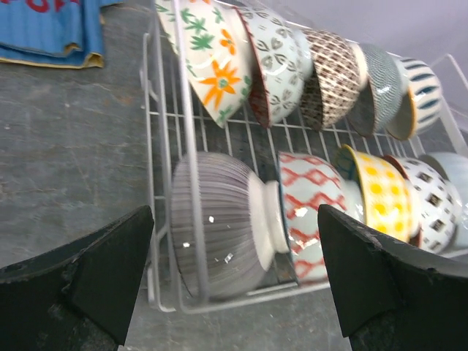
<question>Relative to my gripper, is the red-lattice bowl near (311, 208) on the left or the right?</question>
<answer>right</answer>
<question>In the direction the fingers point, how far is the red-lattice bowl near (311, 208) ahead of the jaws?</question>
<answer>roughly 2.1 cm</answer>
